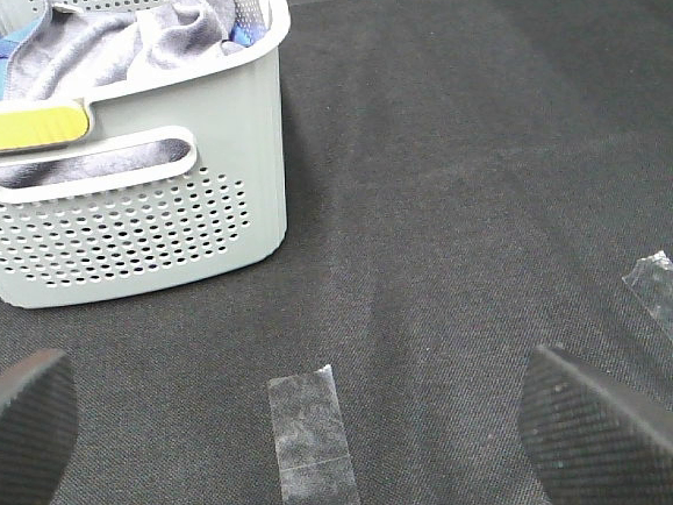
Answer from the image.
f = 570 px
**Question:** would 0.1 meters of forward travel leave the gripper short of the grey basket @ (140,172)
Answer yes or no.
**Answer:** Yes

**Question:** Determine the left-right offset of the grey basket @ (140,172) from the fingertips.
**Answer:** Left by 0.094 meters

